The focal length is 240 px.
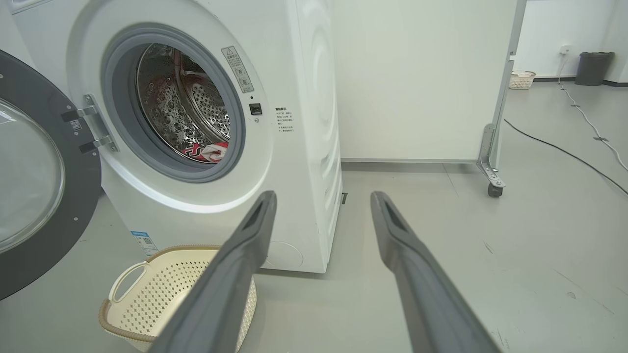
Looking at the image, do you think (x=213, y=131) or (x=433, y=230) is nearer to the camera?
(x=213, y=131)

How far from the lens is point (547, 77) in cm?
245.8

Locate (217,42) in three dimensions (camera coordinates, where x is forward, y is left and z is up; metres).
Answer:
(0.413, 0.162, 0.264)

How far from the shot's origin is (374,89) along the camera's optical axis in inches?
36.82

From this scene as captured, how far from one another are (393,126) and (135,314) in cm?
104.0

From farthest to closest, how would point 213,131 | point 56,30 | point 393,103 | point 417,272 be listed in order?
point 393,103 → point 213,131 → point 56,30 → point 417,272

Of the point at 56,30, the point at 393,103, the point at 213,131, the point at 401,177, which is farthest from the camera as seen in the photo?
the point at 401,177

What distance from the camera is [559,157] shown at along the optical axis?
1.081 metres

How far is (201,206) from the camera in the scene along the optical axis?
615mm

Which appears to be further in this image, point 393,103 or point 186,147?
point 393,103

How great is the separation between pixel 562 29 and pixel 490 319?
3.370m

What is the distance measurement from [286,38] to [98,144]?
0.508 meters

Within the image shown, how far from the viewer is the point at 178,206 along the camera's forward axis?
61.9 centimetres

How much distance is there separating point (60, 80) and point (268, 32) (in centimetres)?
49.7

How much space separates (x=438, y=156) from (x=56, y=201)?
1210 millimetres

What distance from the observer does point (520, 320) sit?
50.3 cm

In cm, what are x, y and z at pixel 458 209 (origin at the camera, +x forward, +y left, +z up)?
(85.4, -53.5, -5.6)

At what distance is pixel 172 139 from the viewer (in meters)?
0.643

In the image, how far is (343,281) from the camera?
0.656 meters

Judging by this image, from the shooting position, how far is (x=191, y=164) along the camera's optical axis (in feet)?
2.007

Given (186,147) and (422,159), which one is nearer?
(186,147)

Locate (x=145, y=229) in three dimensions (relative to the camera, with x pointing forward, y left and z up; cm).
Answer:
(69.9, 48.5, -10.6)

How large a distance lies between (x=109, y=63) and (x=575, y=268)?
47.37 inches
